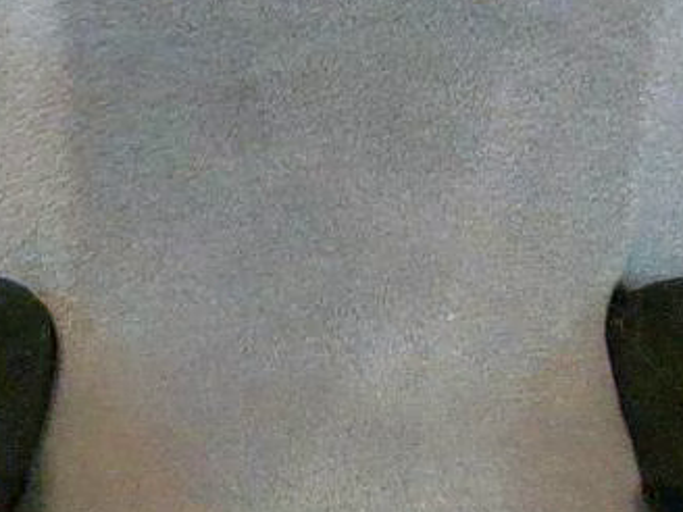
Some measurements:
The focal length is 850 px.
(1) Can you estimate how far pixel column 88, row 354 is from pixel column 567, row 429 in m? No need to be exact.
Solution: 0.06 metres
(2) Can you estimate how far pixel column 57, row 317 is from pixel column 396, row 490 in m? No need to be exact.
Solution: 0.05 metres
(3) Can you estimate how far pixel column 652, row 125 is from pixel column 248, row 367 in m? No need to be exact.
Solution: 0.05 metres
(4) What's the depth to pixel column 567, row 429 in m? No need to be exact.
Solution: 0.10 metres
